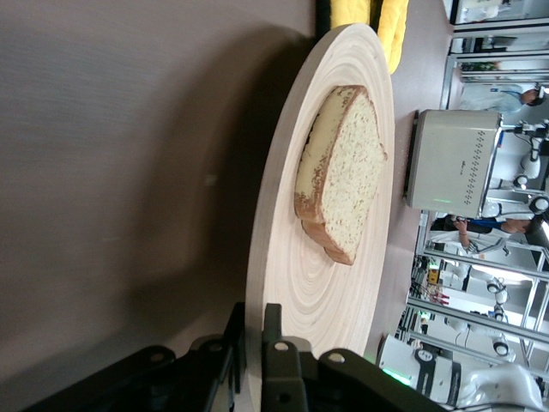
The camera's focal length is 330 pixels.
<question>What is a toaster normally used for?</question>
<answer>A toaster is normally used for browning slices of bread with heat.</answer>
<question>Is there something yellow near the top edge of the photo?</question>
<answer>Yes, there is a yellow object at the top edge.</answer>
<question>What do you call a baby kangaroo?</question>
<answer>A joey</answer>
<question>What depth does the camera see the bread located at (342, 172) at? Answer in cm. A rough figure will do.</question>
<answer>Around 19cm</answer>
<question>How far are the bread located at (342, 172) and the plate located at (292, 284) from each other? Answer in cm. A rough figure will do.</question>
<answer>Around 7cm</answer>
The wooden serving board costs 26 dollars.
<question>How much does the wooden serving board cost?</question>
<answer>26 dollars</answer>
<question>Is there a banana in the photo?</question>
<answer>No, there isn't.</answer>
